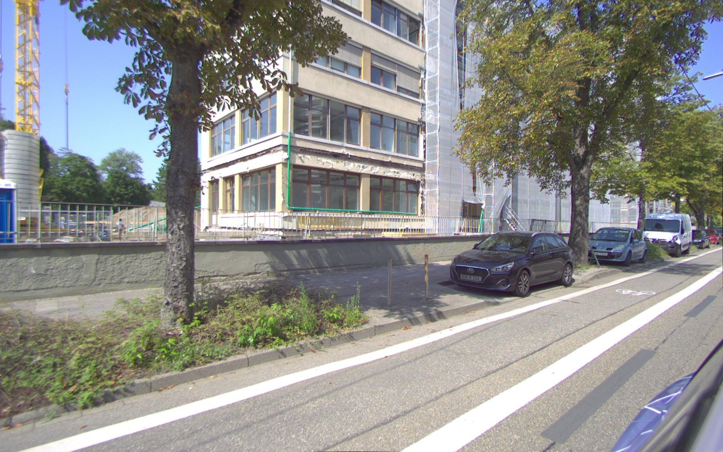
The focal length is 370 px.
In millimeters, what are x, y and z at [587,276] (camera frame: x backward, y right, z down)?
(-11713, 7231, 1658)

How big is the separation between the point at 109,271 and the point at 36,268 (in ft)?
3.71

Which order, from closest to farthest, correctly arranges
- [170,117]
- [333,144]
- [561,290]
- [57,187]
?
[170,117] → [561,290] → [333,144] → [57,187]

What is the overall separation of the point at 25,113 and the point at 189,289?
2652cm

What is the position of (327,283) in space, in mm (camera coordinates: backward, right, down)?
(-9109, -721, 1446)

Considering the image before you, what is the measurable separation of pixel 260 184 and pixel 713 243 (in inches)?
1399

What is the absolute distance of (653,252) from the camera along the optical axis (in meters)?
18.9

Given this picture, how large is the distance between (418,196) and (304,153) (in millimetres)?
10382

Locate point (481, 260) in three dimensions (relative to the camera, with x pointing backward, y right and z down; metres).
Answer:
(-8.80, 2.95, 0.87)

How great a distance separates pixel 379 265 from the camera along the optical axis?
1246cm

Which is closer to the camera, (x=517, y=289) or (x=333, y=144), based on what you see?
(x=517, y=289)

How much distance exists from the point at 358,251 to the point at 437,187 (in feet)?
53.7

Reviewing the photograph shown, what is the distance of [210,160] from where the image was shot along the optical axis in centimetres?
2861

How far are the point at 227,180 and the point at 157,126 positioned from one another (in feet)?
76.6

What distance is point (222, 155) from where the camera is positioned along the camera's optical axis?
2673 centimetres

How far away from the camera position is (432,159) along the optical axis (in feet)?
89.0

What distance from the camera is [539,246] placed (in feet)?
30.6

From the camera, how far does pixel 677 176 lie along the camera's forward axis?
81.8ft

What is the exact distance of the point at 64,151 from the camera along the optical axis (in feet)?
233

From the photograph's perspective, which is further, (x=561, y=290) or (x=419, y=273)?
(x=419, y=273)

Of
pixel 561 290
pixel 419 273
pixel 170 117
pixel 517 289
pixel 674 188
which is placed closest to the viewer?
pixel 170 117

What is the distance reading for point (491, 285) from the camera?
8530 mm

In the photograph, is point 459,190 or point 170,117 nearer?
point 170,117
